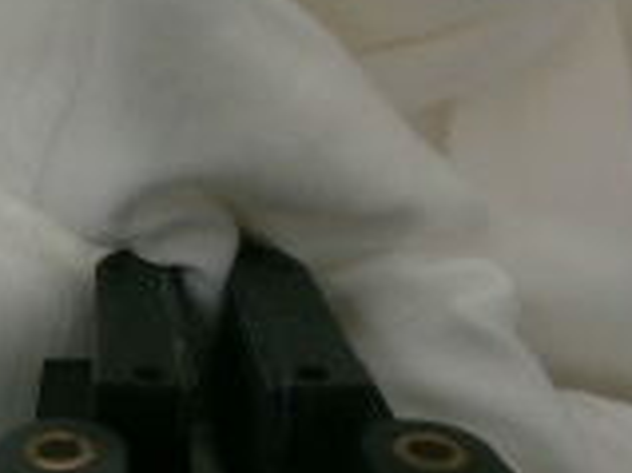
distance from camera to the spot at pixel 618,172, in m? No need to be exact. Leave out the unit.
0.15
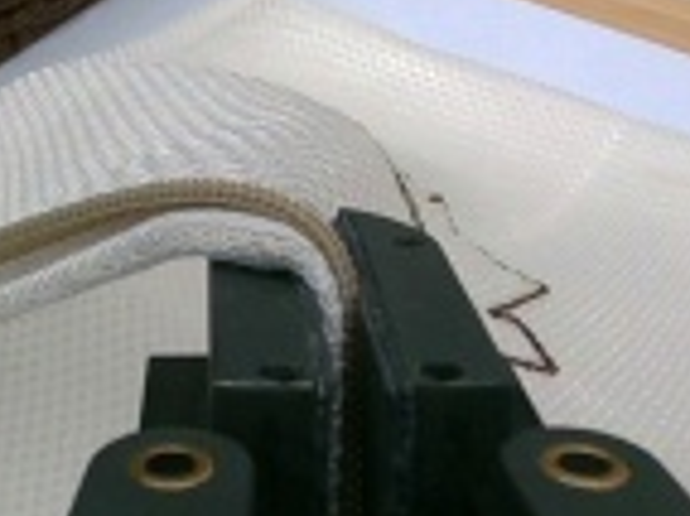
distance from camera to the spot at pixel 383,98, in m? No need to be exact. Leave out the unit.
0.35
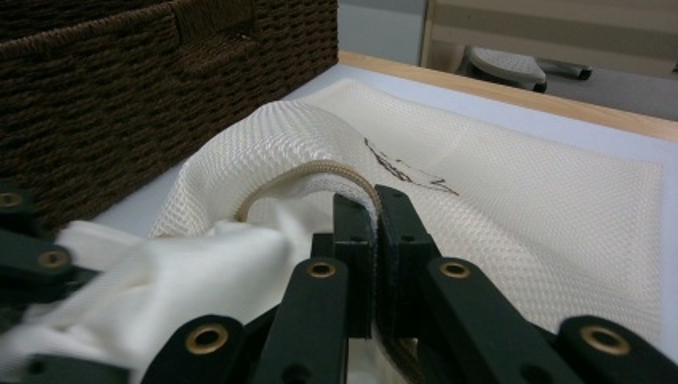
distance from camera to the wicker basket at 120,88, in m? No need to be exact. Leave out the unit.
0.24
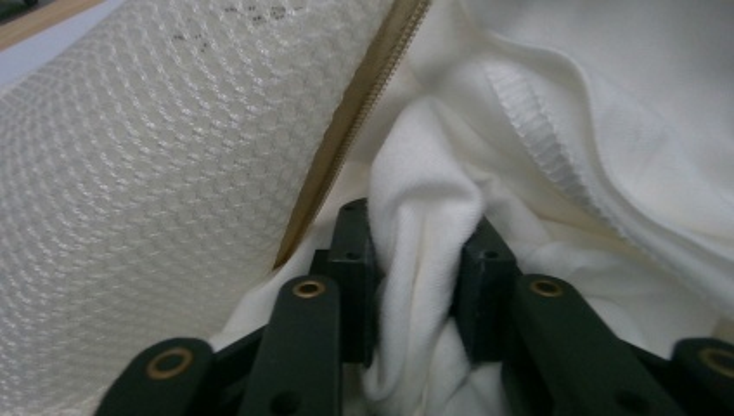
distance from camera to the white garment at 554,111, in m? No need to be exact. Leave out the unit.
0.09
